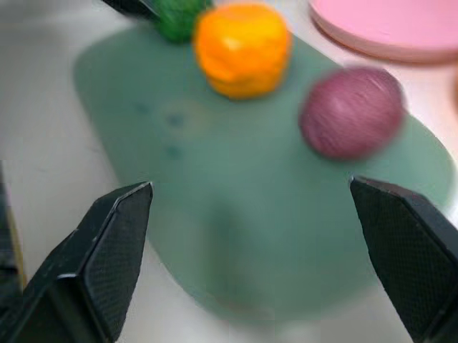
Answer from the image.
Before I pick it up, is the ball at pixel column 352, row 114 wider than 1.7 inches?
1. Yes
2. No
1
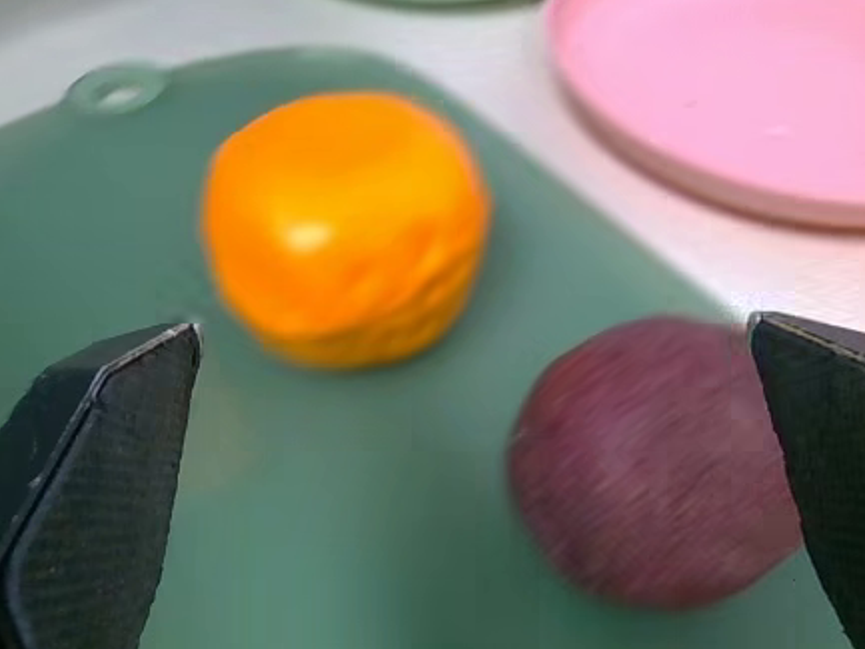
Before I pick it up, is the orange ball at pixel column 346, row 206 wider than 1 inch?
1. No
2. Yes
2
